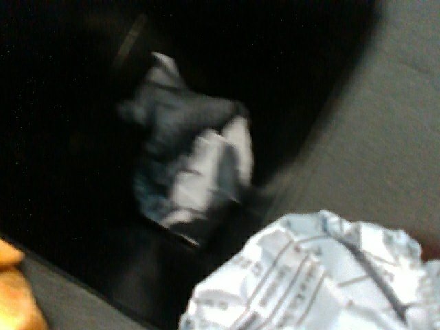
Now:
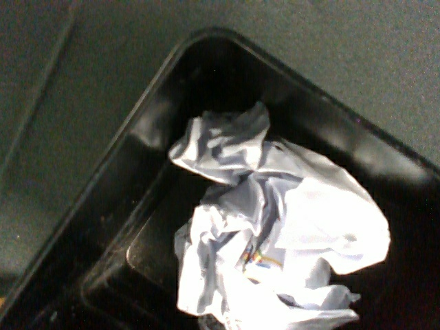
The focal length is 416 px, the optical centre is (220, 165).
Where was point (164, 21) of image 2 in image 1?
out of view
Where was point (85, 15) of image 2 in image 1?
out of view
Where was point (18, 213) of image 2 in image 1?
out of view
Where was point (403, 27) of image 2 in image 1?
out of view
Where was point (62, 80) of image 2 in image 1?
out of view
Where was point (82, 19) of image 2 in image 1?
out of view
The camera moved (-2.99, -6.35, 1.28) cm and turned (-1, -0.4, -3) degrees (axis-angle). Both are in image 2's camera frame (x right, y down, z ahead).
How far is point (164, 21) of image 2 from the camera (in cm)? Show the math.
In image 1: out of view, so can't triangulate
Depth by eye ≈ 21.6 cm
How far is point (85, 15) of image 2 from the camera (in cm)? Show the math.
In image 1: out of view, so can't triangulate
Depth by eye ≈ 21.6 cm
